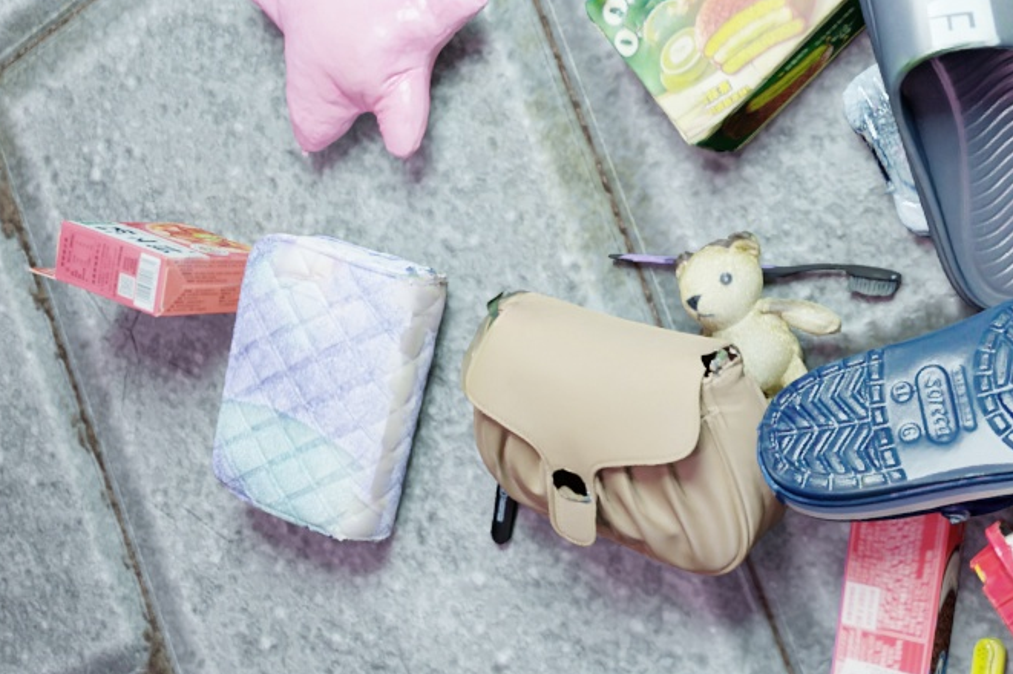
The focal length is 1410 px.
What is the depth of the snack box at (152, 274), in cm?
99.4
